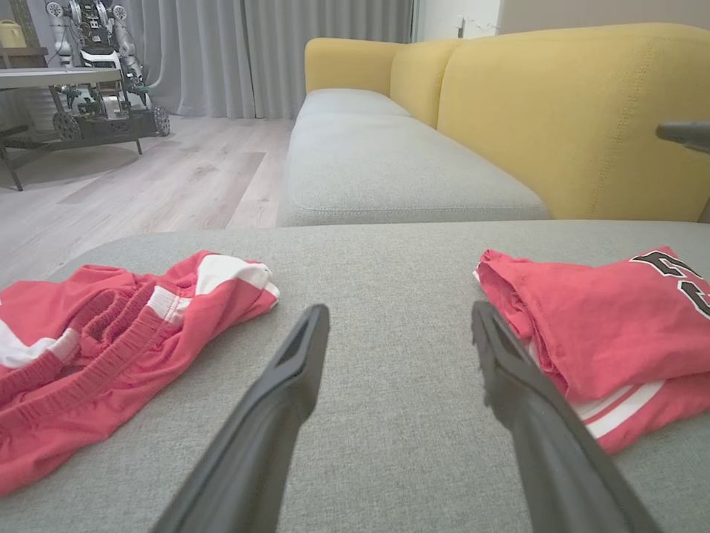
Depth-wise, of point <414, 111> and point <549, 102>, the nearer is point <549, 102>.
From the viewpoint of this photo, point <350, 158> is 858 mm away.
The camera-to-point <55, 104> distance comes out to 2515 mm.
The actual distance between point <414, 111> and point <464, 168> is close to 1281 mm.
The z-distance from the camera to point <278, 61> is 3432 mm.
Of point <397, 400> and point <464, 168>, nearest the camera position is point <397, 400>.
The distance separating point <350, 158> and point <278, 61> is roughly 3108 mm.
